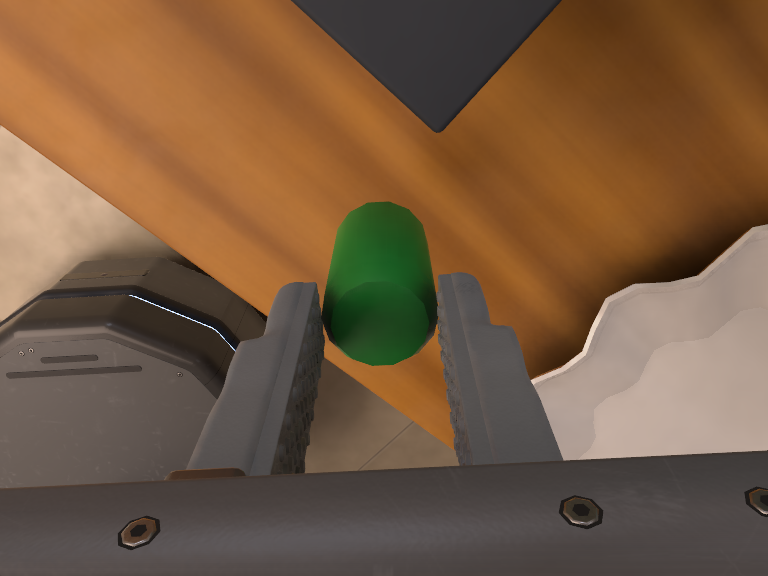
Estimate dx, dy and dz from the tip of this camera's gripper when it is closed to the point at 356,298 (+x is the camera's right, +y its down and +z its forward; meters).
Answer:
(-0.006, -0.003, -0.009)

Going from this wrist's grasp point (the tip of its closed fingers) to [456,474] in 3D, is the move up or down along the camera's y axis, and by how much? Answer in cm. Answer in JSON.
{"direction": "down", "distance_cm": 1.7}

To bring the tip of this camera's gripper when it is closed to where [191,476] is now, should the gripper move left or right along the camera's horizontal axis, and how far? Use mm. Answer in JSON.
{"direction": "left", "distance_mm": 28}

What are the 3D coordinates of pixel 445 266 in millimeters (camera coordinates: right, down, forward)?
(27, -10, 267)

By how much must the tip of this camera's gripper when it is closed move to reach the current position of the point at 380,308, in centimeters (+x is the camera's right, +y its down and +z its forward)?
(0.0, -0.1, -0.8)

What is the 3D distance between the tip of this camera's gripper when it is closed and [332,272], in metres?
0.018

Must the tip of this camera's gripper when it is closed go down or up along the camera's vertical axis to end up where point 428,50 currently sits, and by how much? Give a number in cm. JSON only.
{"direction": "up", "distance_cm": 6.8}

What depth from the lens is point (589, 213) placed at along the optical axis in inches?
10.09

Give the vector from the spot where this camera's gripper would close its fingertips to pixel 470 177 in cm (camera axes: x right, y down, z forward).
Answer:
(3.7, -5.2, 8.6)

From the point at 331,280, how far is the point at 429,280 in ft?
0.087

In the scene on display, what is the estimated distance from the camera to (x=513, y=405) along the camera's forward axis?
0.106 m

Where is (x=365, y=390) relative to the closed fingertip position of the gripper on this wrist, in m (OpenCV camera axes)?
(-0.035, 0.197, 1.033)

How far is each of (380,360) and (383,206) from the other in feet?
0.188

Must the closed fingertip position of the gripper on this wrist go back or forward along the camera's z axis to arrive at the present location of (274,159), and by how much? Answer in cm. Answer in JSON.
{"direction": "forward", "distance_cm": 8.2}

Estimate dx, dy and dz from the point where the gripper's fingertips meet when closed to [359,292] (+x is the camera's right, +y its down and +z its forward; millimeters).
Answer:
(-5, -5, -10)

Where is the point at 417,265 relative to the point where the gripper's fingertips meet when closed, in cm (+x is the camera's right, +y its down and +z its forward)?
(1.0, -1.2, 0.0)

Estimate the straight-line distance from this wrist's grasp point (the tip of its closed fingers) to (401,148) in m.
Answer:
0.102

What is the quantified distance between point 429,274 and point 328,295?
0.029 metres

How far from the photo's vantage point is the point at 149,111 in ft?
0.780

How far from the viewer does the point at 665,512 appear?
67 mm
